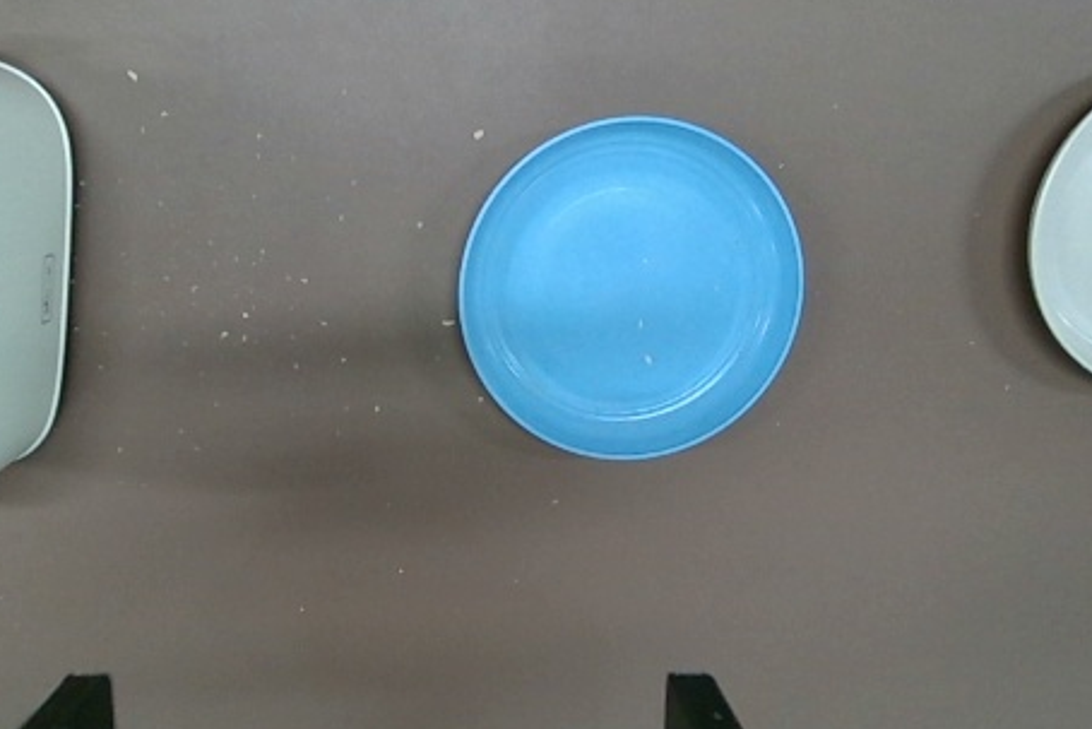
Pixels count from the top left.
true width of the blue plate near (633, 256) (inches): 8
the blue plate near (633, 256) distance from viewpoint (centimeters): 55
